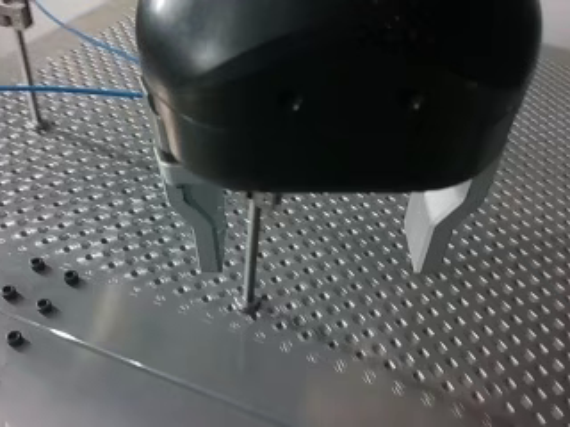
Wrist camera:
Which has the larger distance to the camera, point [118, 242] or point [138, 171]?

Given point [118, 242] and point [138, 171], the farther one from the lens is point [138, 171].

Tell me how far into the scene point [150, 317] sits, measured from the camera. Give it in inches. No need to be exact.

Point [150, 317] lies at roughly 15 inches from the camera.

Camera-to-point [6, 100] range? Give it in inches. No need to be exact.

Looking through the camera, point [6, 100] is about 23 inches away.

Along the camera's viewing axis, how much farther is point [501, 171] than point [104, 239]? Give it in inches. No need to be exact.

The depth gap between point [104, 239] and the farther point [501, 171] is 5 inches.

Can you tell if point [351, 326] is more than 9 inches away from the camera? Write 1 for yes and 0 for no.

1

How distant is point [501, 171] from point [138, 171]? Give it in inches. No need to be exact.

Taking depth into account, point [138, 171] and point [501, 171] are 14 inches apart.

